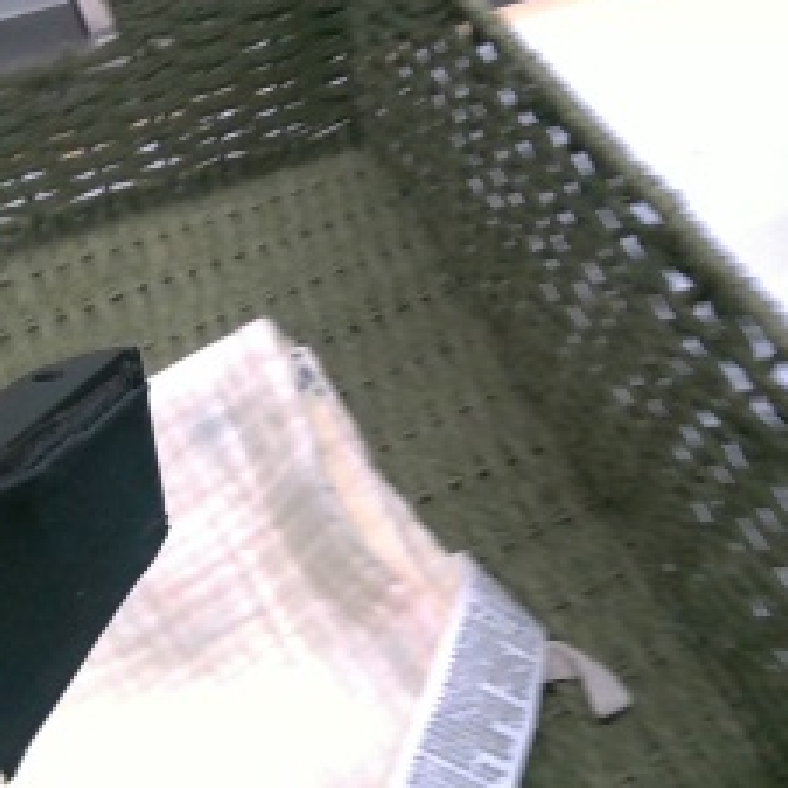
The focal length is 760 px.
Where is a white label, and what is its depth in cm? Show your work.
Location: (460, 768)
Edge pixels: (427, 685), (538, 719)
Span in pixels = √((538 − 427)² + (719 − 685)²) = 116 px
Physical span ≈ 3.0 cm
Depth = focal length × physical span / span in pixels = 760 × 3.0 / 116 = 19.7 cm
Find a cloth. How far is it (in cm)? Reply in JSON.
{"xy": [232, 712], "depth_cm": 19.8}
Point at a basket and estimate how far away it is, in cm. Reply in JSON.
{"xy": [316, 159], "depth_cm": 33.9}
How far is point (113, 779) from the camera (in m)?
0.188
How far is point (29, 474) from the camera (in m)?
0.069
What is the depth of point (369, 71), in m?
0.303
